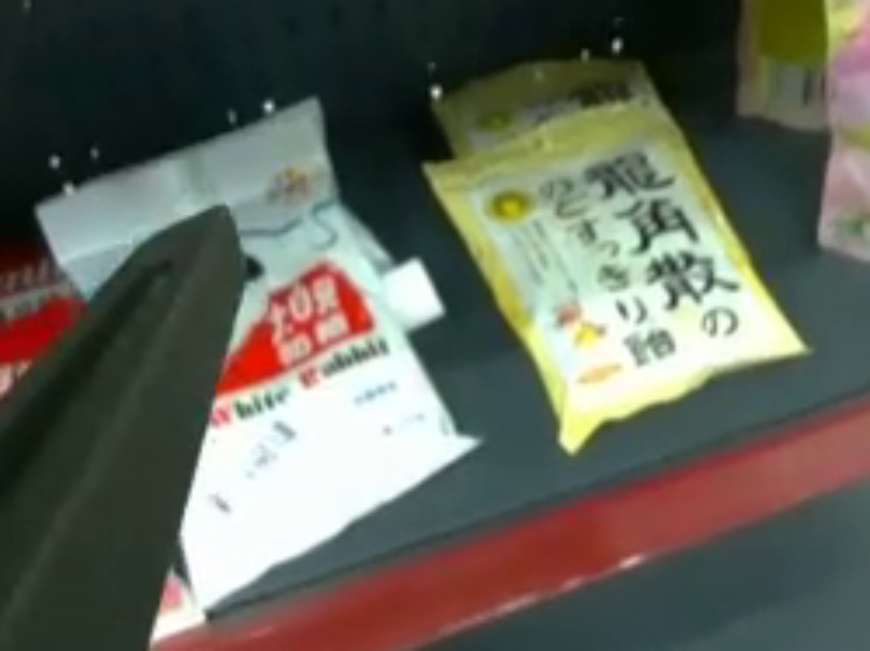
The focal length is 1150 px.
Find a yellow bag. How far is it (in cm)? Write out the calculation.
Position in the image: (586, 214)
Edge pixels: (505, 315), (717, 209)
Size in pixels = sqrt((717 - 505)^2 + (315 - 209)^2) = 237 px
Physical size ≈ 12.7 cm
Depth = focal length * physical size / size in pixels = 1150 * 12.7 / 237 = 61.6 cm
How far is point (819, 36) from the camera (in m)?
0.63
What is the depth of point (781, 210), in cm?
63.6
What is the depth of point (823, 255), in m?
0.62
